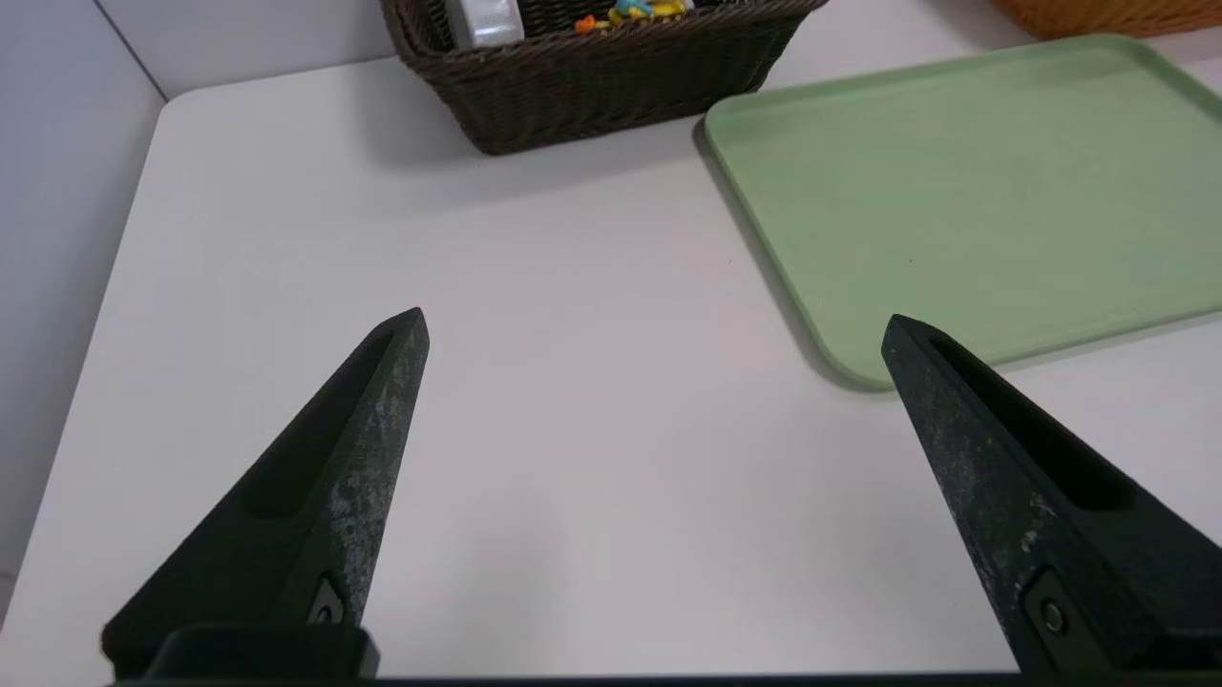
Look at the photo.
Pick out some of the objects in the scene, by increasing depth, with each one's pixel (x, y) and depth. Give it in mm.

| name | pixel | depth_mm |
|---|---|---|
| green tray | [1016, 203] | 408 |
| dark brown wicker basket | [558, 84] | 409 |

